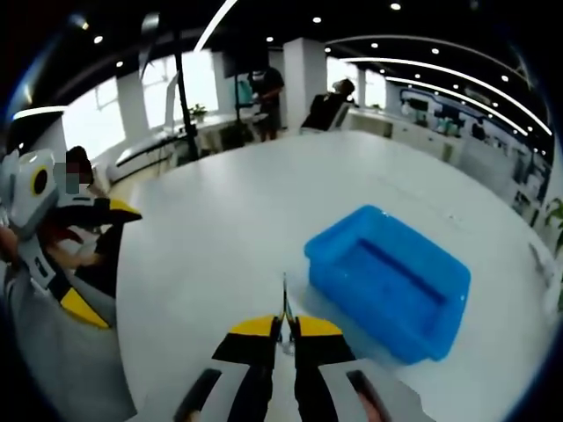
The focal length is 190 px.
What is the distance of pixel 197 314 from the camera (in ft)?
0.564

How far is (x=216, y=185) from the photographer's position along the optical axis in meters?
0.412

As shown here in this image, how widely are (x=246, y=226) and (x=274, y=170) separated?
22.6 cm

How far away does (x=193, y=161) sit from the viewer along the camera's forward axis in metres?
0.737

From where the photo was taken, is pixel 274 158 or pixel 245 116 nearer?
pixel 274 158

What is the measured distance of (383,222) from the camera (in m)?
0.215

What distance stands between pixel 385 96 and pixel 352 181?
19.913 ft

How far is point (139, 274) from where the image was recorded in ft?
0.684

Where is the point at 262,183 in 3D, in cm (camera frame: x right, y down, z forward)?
(-4.7, -9.0, 40.3)

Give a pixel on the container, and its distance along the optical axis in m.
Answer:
(387,281), 0.192 m

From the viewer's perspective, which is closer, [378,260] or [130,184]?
[378,260]

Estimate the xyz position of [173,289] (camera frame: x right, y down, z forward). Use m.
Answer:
(-0.139, 0.082, 0.195)

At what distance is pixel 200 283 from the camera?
205 millimetres

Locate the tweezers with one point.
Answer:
(286,308)

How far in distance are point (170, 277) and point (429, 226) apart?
432 mm

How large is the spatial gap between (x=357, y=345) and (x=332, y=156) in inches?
20.80

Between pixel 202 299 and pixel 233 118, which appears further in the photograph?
pixel 233 118

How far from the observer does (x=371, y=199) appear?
0.342 meters

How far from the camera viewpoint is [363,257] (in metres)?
0.226
